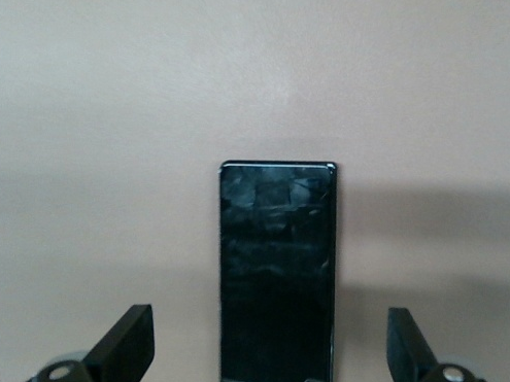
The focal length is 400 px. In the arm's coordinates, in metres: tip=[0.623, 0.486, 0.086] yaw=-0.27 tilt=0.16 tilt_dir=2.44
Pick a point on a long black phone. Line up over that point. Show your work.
Long black phone: pixel (277, 279)
Where the gripper would land: (299, 265)
Gap right in the image ≈ -0.013 m
Gap up in the image ≈ -0.009 m
Image right, in the arm's axes = (cos(yaw), sin(yaw)) = (cos(-0.27), sin(-0.27)) = (0.964, -0.267)
Image up, in the arm's axes = (-sin(yaw), cos(yaw)) = (0.267, 0.964)
Move = gap right * image right + gap up * image up = -0.013 * (0.964, -0.267) + (-0.009) * (0.267, 0.964) = (-0.015, -0.005) m
Goal = tip + move = (0.623, 0.486) + (-0.015, -0.005) = (0.608, 0.481) m
Distance to move = sqrt((-0.015)^2 + (-0.005)^2) = 0.016 m
Lined up before the move (within 0.02 m)? 0.016 < 0.02, so yes
